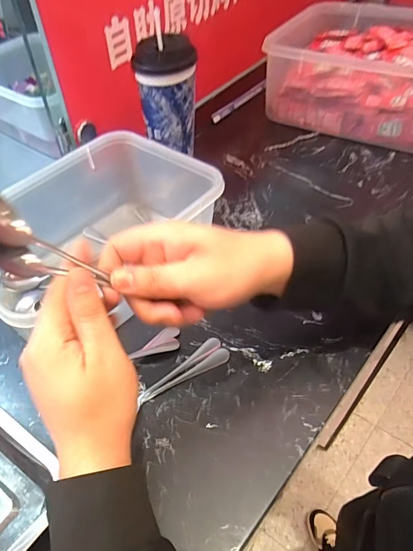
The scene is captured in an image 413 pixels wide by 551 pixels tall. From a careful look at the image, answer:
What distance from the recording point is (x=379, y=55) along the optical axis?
2.502 feet

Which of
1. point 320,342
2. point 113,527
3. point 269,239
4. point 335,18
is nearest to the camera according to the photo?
point 113,527

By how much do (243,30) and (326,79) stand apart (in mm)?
254

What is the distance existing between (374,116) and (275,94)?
0.179 meters

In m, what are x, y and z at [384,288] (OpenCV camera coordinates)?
(0.161, 0.019, 0.375)

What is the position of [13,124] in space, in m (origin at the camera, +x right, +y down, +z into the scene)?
(-0.379, -0.276, 0.786)

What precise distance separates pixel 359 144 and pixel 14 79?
70.2 cm

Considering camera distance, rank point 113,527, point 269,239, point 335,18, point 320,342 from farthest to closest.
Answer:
point 335,18 > point 320,342 > point 269,239 > point 113,527

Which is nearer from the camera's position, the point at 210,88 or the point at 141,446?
the point at 141,446

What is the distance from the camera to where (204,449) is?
0.346 m

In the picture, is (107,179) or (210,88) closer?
(107,179)

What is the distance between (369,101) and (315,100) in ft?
0.282

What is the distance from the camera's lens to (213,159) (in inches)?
31.33

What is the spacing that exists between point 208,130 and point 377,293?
0.538m

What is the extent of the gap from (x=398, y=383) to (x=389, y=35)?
4.257 feet

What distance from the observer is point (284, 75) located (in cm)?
76.4

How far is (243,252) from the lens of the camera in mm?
303

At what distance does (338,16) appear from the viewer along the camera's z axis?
85.7 centimetres

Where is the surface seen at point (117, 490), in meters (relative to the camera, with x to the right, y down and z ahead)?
(-0.061, 0.147, 0.230)

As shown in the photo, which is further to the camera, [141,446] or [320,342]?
[320,342]

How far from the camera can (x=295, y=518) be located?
4.014ft

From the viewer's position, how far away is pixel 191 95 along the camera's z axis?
59.6cm

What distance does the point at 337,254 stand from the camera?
0.358 meters
